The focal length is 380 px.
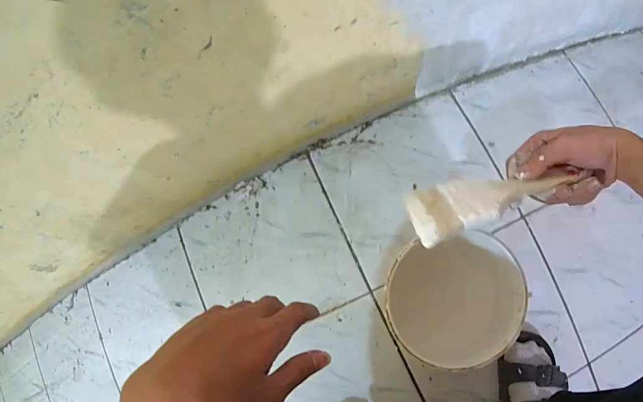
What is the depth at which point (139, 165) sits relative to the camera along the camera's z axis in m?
0.532

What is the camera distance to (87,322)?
757 mm

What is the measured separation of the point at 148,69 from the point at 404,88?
1.458 ft

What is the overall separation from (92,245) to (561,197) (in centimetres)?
77.1

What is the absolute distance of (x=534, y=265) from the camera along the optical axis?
585mm

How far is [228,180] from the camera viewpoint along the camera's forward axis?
0.716 metres

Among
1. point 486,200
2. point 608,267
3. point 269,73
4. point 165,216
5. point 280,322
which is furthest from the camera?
point 165,216

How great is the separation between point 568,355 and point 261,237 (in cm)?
60.3

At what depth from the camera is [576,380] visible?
51.1 centimetres

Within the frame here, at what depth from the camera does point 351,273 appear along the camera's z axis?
653mm

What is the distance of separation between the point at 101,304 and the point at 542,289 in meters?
0.927

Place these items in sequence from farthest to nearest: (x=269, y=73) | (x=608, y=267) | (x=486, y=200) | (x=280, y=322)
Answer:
(x=608, y=267), (x=269, y=73), (x=486, y=200), (x=280, y=322)

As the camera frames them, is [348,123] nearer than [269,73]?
No

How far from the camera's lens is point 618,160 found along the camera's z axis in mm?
288

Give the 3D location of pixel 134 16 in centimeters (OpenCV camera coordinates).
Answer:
(-18.5, -18.2, 30.9)

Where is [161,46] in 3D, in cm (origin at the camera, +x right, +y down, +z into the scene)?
(-17.5, -16.9, 36.4)

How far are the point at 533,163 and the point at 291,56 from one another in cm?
31.7

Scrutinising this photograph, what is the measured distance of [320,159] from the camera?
72.0 centimetres

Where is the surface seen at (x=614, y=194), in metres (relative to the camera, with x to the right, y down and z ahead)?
(0.560, -0.033, 0.584)

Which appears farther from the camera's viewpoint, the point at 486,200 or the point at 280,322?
the point at 486,200

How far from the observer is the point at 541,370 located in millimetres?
495

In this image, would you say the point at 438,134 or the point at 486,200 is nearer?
the point at 486,200

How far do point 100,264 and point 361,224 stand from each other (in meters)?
0.588
